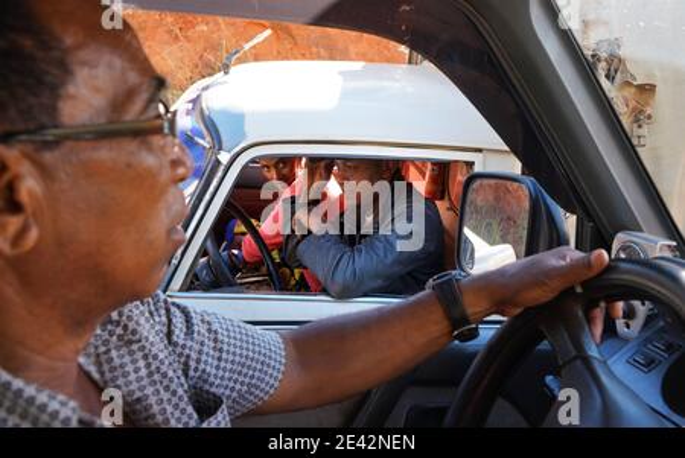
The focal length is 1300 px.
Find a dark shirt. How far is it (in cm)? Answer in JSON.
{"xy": [381, 253], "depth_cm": 316.1}
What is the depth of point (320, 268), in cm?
317.5
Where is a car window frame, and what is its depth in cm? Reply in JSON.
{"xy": [282, 300], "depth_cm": 312.2}
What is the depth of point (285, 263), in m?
3.379
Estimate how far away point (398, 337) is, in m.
2.231
